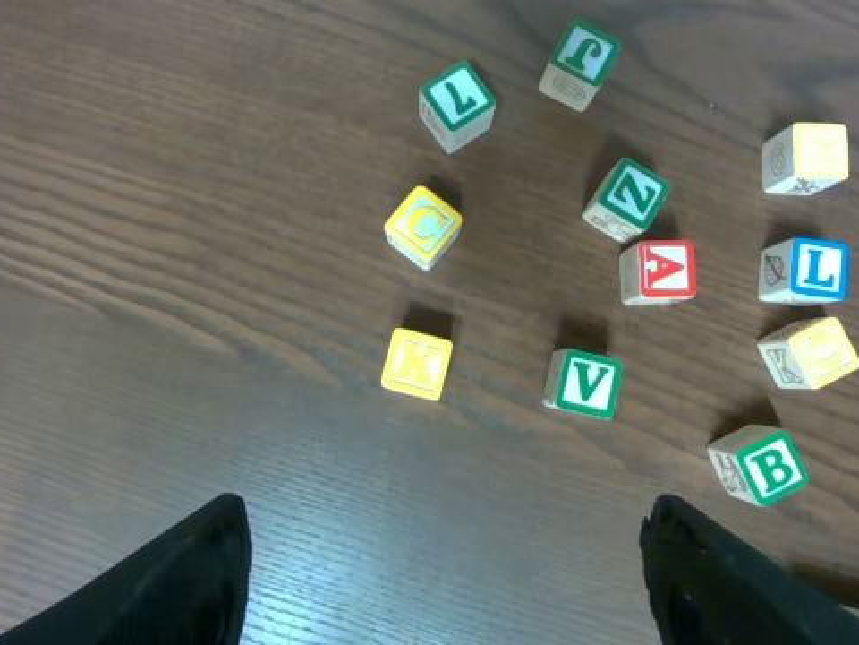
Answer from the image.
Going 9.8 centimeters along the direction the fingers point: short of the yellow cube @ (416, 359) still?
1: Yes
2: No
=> 1: Yes
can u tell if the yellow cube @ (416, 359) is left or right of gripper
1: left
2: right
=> 1: left
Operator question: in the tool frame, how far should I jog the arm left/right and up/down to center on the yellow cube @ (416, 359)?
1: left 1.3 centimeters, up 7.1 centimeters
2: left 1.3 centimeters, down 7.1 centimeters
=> 2: left 1.3 centimeters, down 7.1 centimeters
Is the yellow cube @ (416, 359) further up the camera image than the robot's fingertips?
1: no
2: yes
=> 2: yes
